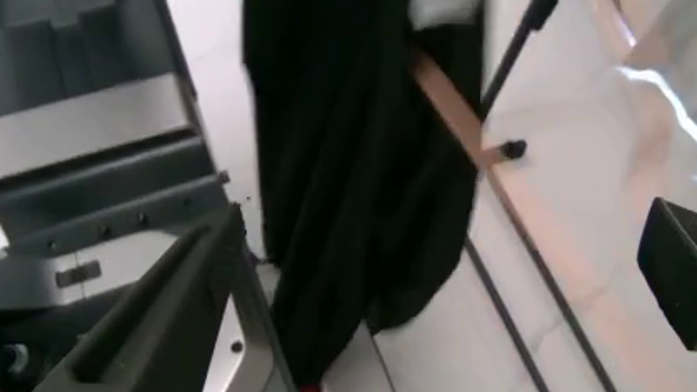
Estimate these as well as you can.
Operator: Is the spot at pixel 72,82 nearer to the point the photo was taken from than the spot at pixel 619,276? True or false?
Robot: true
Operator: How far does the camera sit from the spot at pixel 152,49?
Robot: 1.4 feet
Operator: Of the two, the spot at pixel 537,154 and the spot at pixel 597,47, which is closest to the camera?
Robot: the spot at pixel 537,154
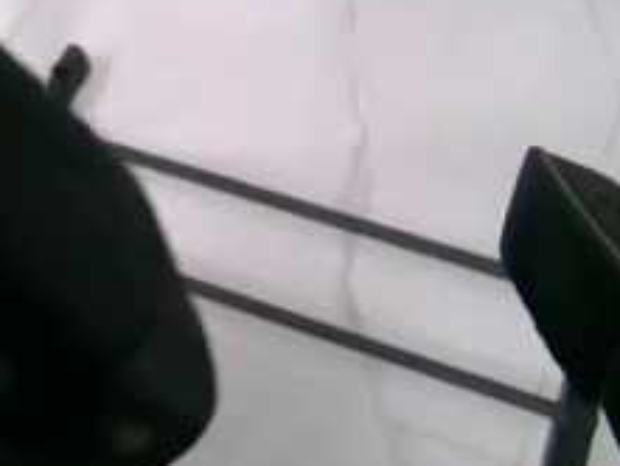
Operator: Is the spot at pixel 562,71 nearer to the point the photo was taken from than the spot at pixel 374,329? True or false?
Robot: false
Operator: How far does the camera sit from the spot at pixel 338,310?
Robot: 3.6 feet
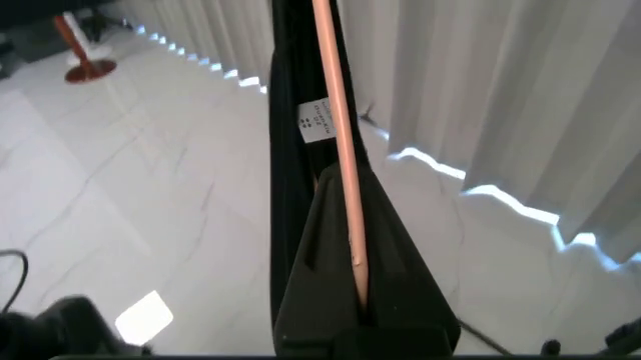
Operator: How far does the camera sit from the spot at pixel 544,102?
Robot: 3.7 feet
